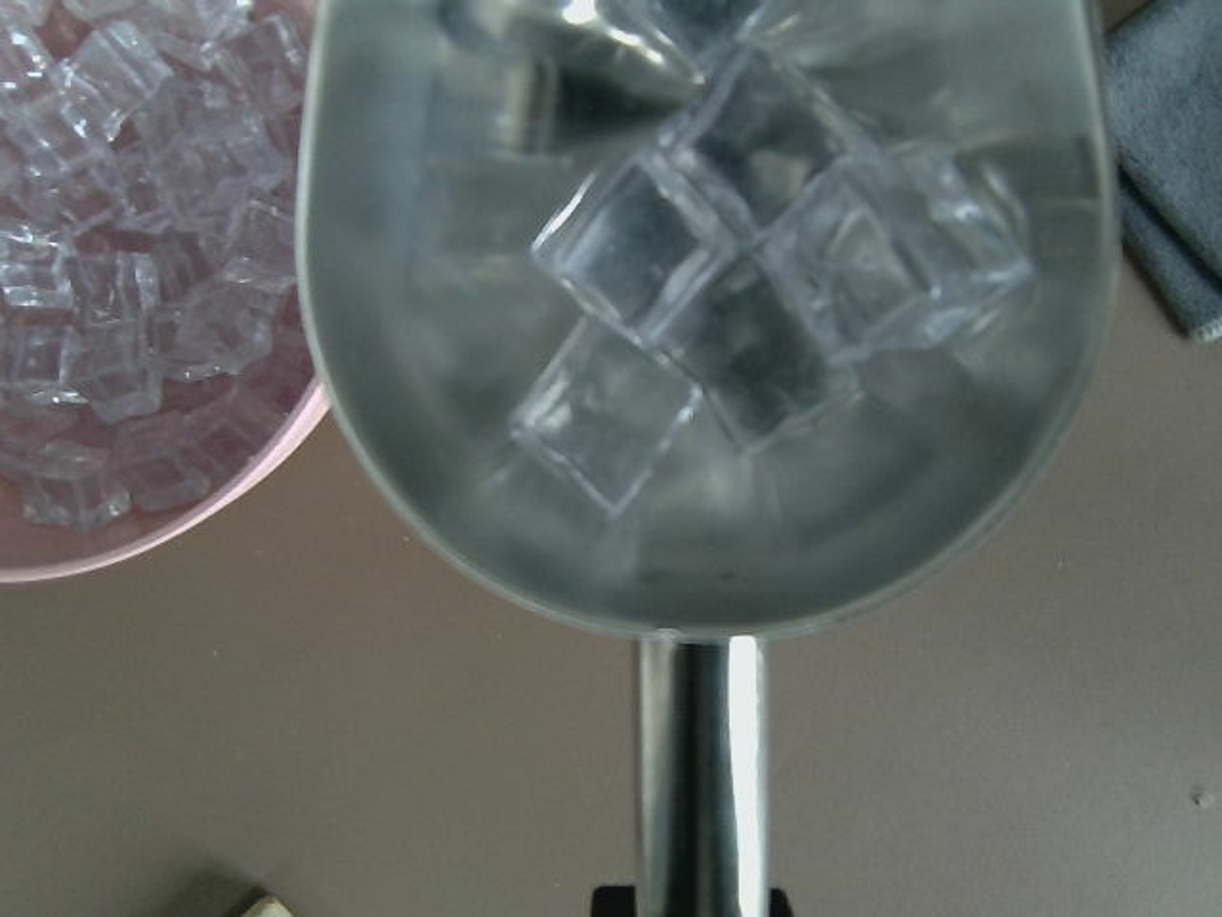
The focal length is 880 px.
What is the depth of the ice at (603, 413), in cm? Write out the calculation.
Real size ≈ 1.8 cm
Edge pixels: (562, 473), (646, 354)
Size in pixels = √((646 - 562)² + (473 - 354)²) = 146 px
Depth = focal length · real size / size in pixels = 880 · 1.8 / 146 = 10.8 cm
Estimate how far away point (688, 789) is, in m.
0.08
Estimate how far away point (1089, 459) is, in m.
0.32
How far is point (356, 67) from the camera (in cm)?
10.5
